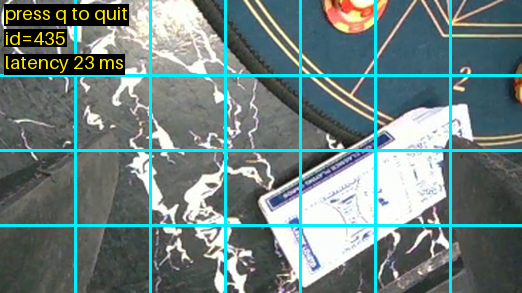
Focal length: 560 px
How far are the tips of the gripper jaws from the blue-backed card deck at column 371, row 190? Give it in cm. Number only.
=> 19.9
